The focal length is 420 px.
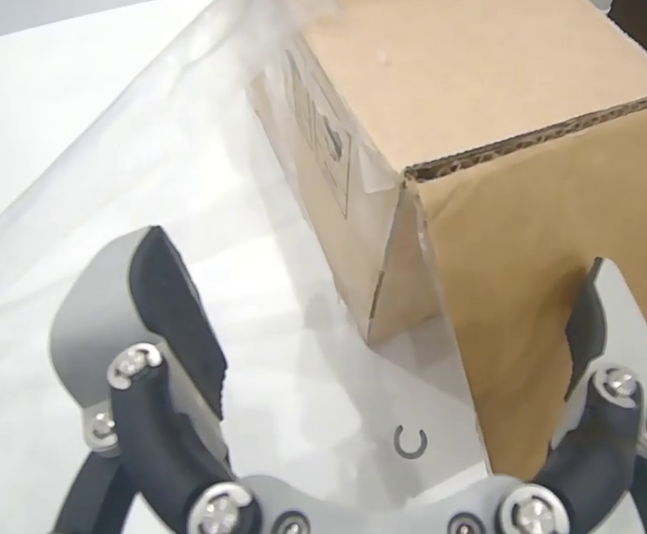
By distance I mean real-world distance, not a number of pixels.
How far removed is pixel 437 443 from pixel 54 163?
0.32 m

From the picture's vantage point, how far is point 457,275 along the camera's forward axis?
112 millimetres

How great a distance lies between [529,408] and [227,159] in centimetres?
26.0

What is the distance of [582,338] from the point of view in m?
0.10

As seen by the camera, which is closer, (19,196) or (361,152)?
(361,152)

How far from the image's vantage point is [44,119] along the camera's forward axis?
0.34m

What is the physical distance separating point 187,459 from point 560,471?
63 mm

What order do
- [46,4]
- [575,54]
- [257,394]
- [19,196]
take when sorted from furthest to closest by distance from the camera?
[46,4] → [19,196] → [257,394] → [575,54]

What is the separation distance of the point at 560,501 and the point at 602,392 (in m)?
0.03

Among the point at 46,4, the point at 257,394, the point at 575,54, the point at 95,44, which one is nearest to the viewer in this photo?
the point at 575,54

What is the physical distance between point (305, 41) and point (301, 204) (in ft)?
0.46

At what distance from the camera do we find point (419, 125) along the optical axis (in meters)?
0.12

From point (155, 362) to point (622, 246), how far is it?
5.20 inches

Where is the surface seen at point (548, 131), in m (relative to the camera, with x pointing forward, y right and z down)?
(0.110, 0.064, -0.039)

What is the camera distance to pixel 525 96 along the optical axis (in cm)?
11.9

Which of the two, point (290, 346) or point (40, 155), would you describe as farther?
point (40, 155)

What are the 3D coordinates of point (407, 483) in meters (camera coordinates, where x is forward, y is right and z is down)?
(0.220, 0.044, 0.114)

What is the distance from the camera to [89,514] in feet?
0.26

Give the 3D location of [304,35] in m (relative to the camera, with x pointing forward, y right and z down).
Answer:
(0.138, -0.007, -0.079)

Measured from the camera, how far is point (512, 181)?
0.11m

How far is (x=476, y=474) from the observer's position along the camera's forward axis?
0.22m

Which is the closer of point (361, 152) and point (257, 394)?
point (361, 152)

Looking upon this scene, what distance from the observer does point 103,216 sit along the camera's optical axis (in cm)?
29.6
